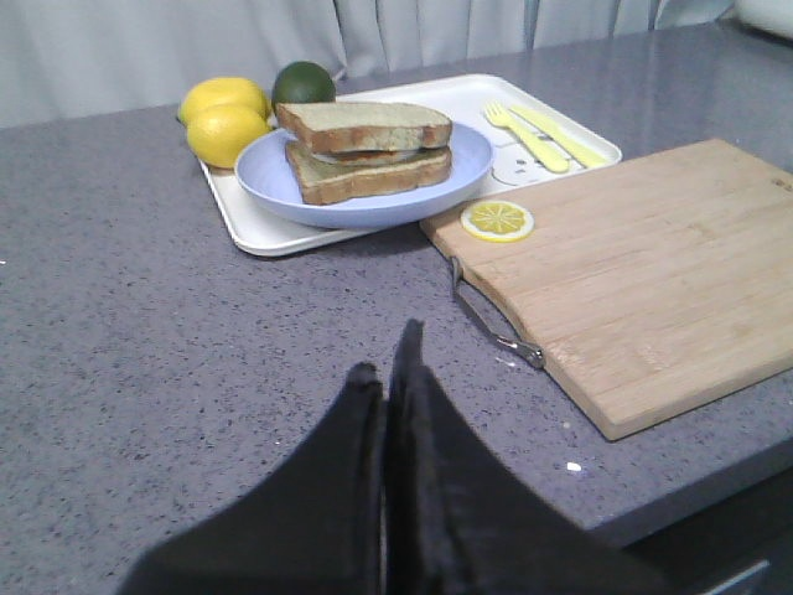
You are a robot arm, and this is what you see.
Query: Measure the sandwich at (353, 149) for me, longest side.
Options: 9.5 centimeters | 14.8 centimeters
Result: 14.8 centimeters
